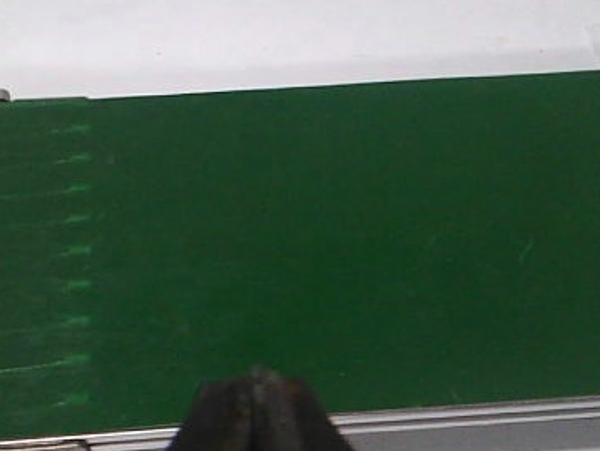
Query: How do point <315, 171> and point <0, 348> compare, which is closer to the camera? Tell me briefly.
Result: It looks like point <0, 348> is nearer.
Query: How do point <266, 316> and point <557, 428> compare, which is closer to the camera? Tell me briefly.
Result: It looks like point <266, 316> is nearer.
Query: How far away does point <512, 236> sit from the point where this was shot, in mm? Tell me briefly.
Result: Depth: 332 millimeters.
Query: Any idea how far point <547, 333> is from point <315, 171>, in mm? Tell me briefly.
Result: They're about 110 millimeters apart.
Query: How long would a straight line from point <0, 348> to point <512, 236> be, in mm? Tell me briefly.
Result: They're about 201 millimeters apart.
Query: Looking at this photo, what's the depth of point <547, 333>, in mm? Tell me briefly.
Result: Depth: 311 millimeters.
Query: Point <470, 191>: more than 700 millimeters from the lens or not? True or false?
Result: False
